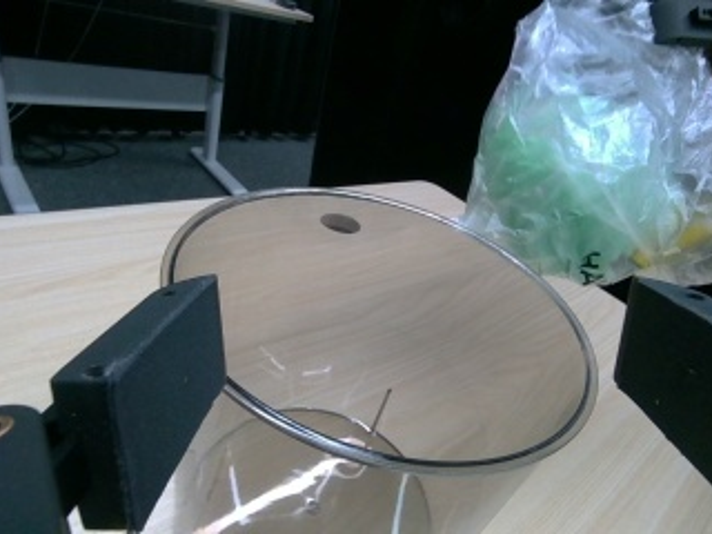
Between the spot at pixel (105,103) and the spot at pixel (290,92), what's closest to the camera?

The spot at pixel (105,103).

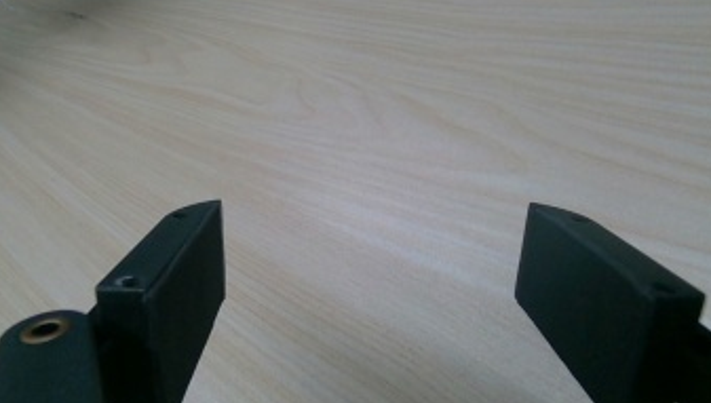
Between the spot at pixel (85,100) and the spot at pixel (566,317), what's closest to the camera?

The spot at pixel (566,317).

